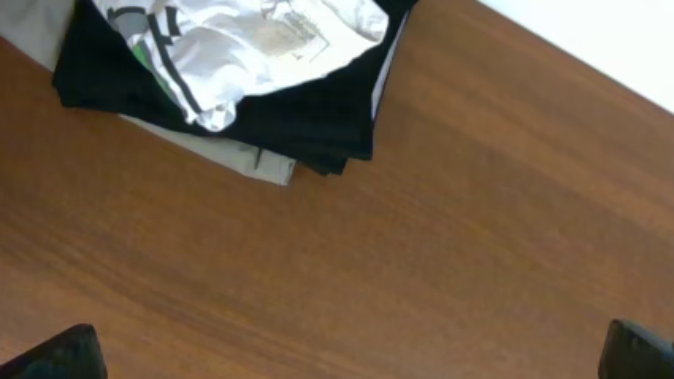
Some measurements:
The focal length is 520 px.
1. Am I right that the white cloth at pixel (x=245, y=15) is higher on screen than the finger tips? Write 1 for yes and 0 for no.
1
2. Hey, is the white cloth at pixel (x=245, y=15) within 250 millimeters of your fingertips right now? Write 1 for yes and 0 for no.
0
